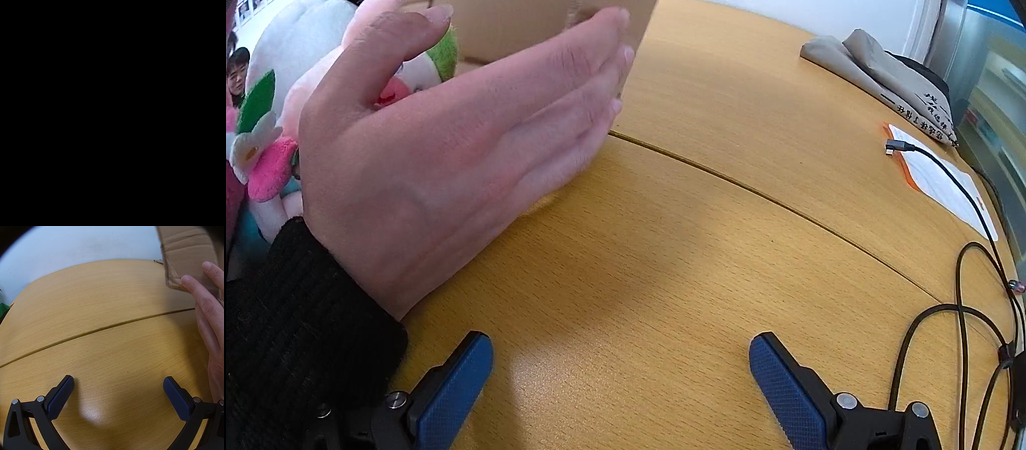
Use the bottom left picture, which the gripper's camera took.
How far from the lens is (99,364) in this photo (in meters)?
0.149

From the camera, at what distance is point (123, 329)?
0.603 ft

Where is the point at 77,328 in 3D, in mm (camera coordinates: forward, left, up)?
(183, 62, 17)

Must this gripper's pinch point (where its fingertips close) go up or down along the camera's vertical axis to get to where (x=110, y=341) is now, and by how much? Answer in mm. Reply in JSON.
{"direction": "up", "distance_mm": 38}

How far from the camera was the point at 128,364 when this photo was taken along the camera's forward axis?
0.483ft

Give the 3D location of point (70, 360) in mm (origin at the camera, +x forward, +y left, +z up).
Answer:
(153, 64, -35)

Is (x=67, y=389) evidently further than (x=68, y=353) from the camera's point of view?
No

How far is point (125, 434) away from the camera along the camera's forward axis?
8.6cm

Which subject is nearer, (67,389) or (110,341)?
(67,389)

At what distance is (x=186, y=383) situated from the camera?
122mm

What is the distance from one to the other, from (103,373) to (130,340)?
0.070 metres

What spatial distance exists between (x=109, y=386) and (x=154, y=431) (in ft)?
0.294

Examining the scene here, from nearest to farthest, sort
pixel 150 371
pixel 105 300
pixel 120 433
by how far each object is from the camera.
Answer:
pixel 120 433 < pixel 150 371 < pixel 105 300

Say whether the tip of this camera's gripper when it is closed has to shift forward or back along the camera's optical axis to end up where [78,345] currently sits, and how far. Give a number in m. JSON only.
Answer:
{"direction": "forward", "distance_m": 0.040}

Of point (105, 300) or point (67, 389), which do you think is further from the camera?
point (105, 300)

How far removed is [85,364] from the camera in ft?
0.491

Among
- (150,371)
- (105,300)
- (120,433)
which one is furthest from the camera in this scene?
(105,300)

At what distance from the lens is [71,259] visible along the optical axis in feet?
1.953

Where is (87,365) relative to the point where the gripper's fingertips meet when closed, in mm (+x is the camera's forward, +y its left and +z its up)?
(21, 44, 3)

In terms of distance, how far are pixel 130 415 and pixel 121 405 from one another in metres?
0.018

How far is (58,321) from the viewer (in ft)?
0.652

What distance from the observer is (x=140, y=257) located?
2.479 ft

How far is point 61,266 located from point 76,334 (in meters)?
0.768

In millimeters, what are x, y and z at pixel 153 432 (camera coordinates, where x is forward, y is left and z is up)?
(84, -49, -117)

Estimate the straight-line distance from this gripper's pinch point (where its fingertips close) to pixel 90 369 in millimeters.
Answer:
42

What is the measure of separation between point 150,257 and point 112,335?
3.482 feet

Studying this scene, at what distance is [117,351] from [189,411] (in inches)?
5.05
